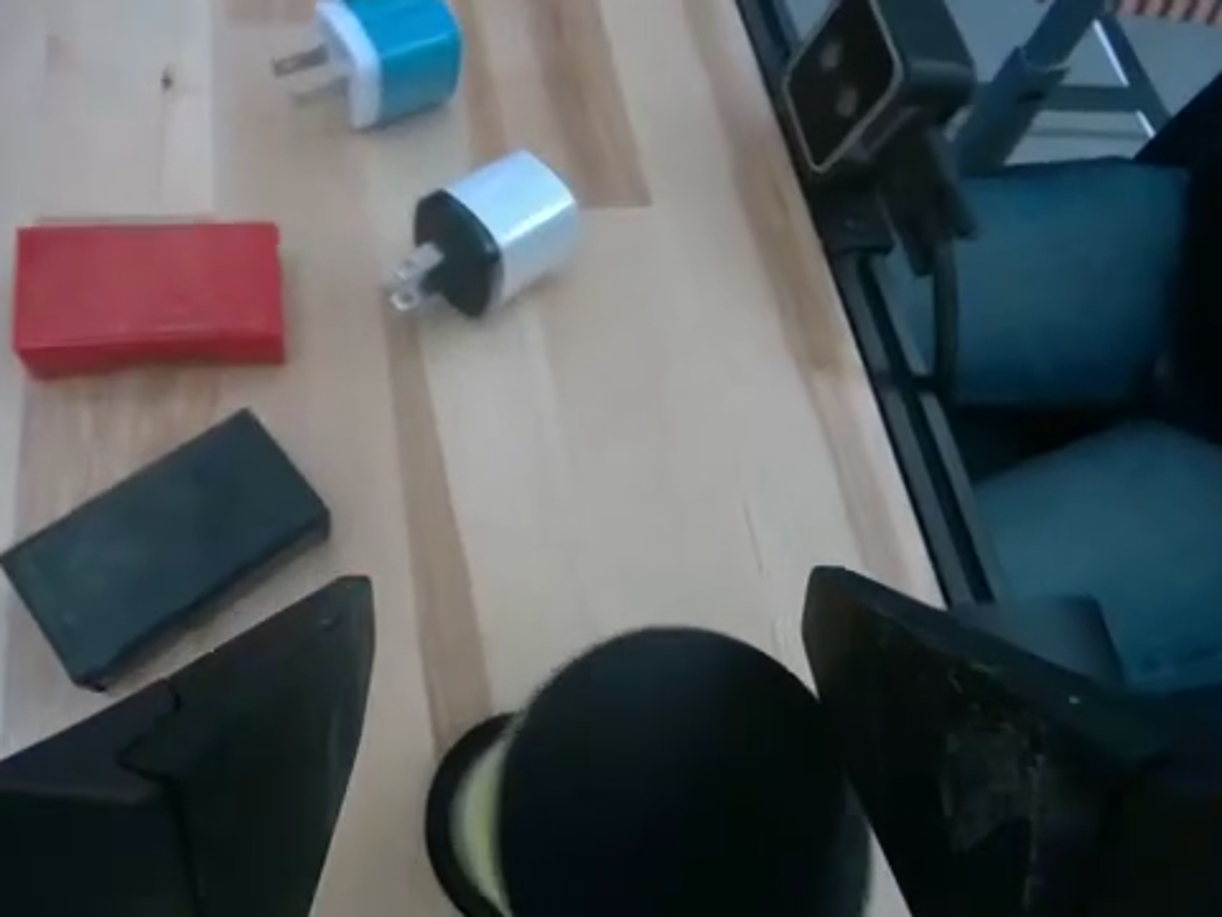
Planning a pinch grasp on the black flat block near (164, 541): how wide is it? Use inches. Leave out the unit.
1.3

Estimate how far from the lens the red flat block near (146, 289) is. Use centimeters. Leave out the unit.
20.0

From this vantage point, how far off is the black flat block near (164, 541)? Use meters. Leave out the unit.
0.179

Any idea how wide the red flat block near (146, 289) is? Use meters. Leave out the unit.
0.036

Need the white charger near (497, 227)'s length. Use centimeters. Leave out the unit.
5.4

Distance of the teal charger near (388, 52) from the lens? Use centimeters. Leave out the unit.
22.9

